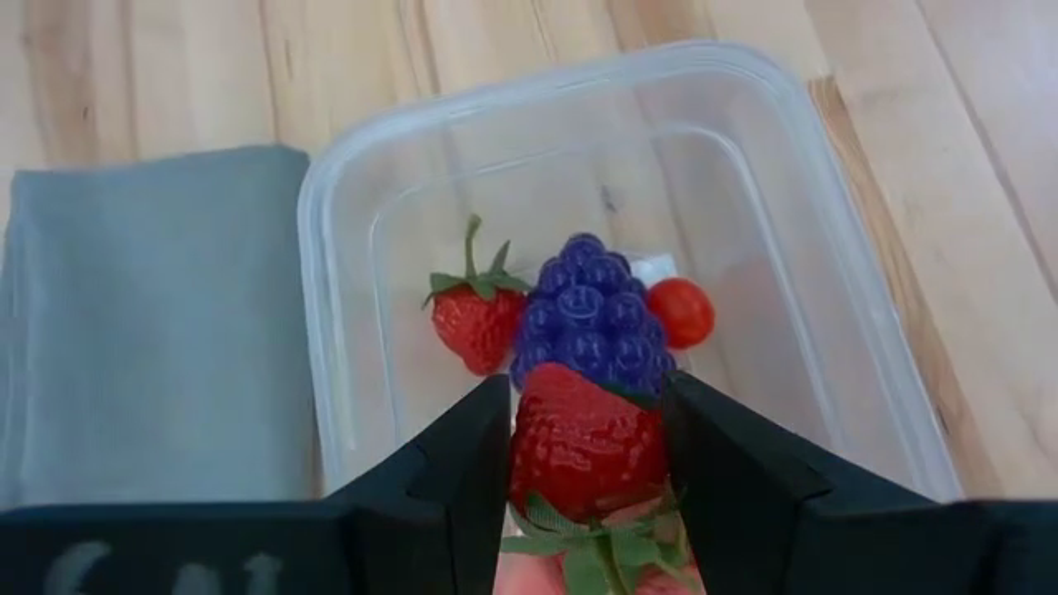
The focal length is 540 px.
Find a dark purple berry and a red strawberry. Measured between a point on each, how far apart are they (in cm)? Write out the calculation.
Dark purple berry: at (582, 299), depth ≈ 15.2 cm
Red strawberry: at (586, 443), depth ≈ 9.3 cm
Offset across the image ≈ 2.6 cm
Depth offset = 15.2 − 9.3 = 5.9 cm
Straight-line distance = √(offset across the image² + depth offset²) = √(2.6² + 5.9²) = 6.4 cm
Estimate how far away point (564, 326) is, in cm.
15.3
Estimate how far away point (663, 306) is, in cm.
17.6
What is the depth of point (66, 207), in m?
0.20
